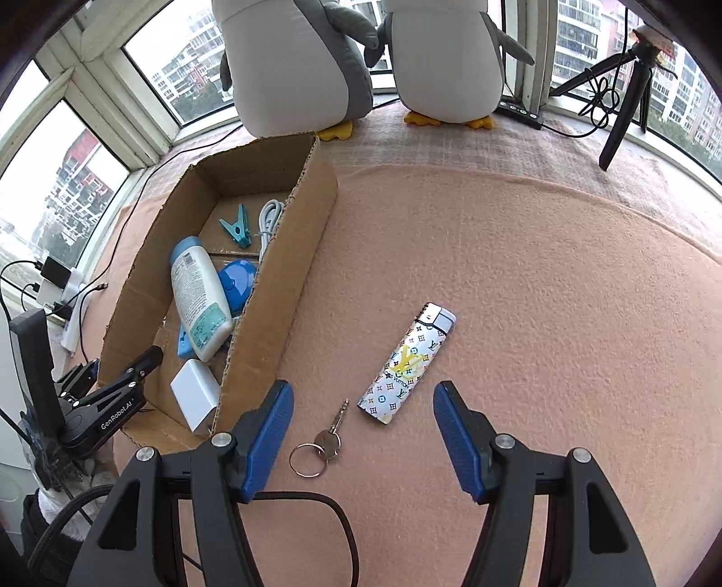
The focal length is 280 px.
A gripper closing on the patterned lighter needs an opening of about 2.3cm.
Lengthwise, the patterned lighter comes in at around 8.1cm.
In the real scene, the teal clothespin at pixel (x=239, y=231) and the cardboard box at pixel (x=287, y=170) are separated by 7.4cm, point to point.
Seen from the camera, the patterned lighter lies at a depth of 16.4cm.
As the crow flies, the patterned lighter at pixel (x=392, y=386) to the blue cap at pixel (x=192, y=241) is 22.0cm.
